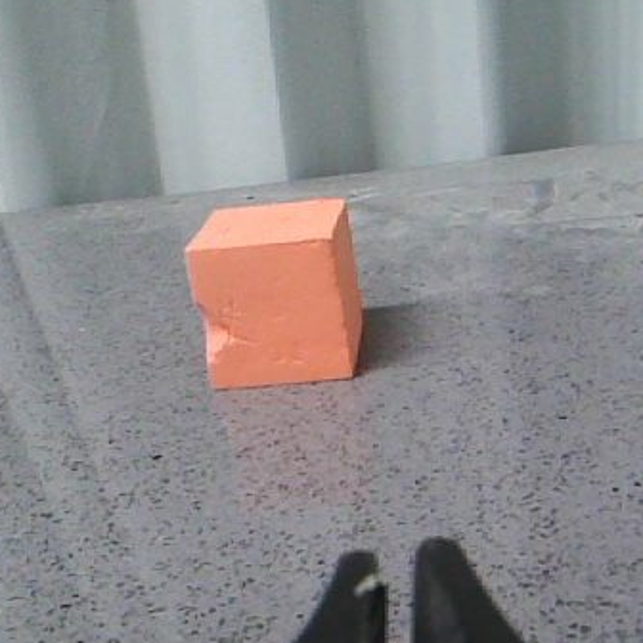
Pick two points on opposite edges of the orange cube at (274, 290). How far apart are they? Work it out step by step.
Physical size ≈ 7.8 cm
Endpoints: (266, 206), (284, 381)
Size in the image = √((284 - 266)² + (381 - 206)²) = 176 px
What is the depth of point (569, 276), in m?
0.470
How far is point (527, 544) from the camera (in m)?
0.272
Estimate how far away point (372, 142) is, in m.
0.724
